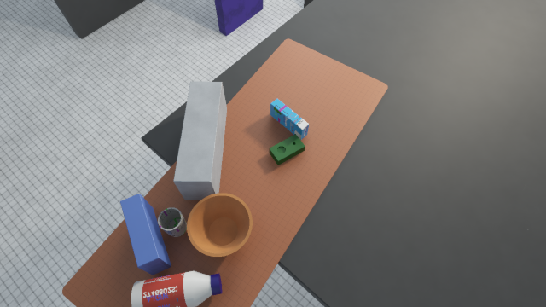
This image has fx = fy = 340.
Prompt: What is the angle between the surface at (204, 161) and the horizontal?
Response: approximately 0°

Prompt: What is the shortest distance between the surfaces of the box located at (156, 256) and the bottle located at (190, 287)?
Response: approximately 1.0 centimetres

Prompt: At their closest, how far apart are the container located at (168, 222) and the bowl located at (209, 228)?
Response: approximately 1.0 centimetres

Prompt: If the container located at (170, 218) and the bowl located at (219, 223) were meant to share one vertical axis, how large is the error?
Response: approximately 8.1 centimetres

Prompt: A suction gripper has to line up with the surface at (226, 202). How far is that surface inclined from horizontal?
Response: approximately 64°

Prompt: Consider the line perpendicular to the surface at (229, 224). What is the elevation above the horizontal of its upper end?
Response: approximately 89°

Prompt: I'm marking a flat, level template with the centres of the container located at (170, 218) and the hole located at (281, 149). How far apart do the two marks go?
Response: approximately 23.3 centimetres

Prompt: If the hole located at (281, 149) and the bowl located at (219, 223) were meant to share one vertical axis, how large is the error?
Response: approximately 18.3 centimetres

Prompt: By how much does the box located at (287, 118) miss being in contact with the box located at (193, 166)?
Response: approximately 9.1 centimetres

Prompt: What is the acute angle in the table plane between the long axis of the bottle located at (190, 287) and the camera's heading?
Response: approximately 79°

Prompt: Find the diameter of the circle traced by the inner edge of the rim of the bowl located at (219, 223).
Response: approximately 9.5 centimetres

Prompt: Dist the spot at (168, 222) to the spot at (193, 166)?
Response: approximately 11.5 centimetres

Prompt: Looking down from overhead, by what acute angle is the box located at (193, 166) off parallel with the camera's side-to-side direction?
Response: approximately 89°

